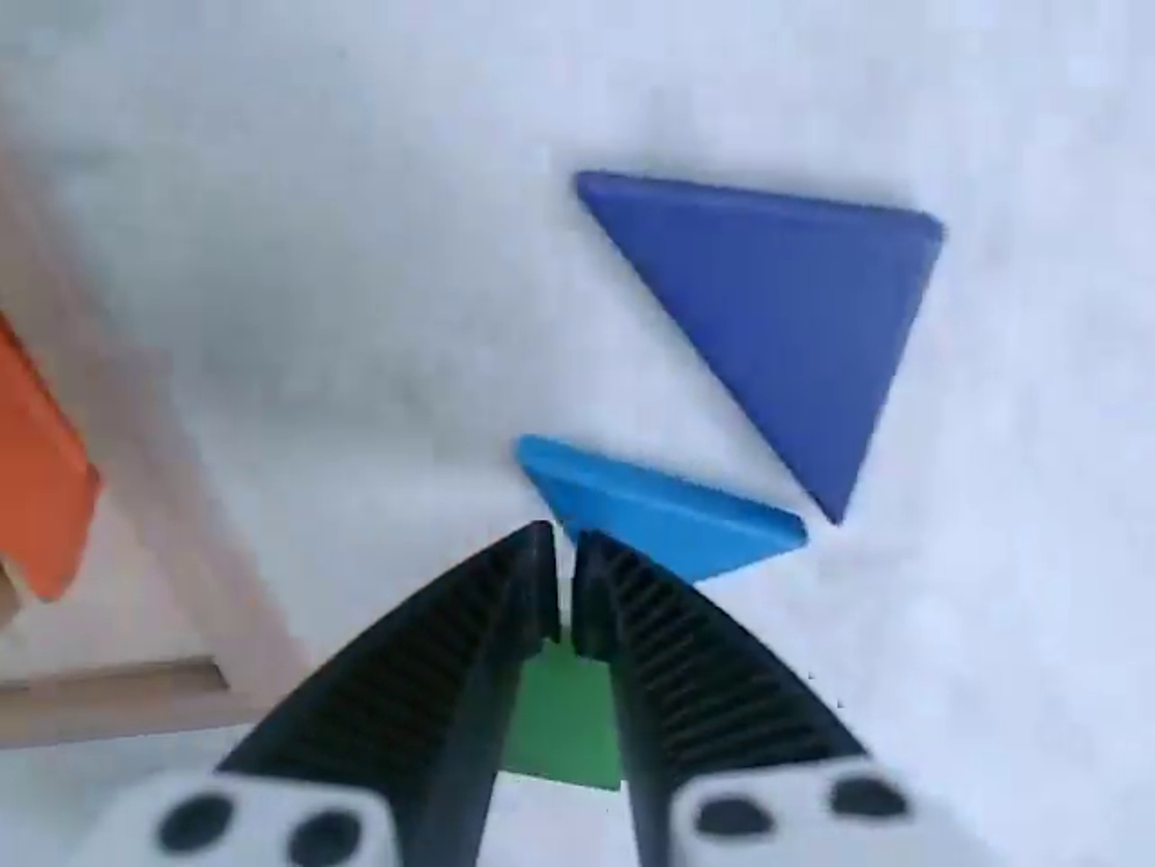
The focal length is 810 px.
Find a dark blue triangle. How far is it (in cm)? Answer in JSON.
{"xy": [796, 293], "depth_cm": 10.5}
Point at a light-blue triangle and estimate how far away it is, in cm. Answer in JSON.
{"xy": [692, 528], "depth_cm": 12.9}
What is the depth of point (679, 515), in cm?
12.7
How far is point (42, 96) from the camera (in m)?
0.104
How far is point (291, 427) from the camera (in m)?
0.128
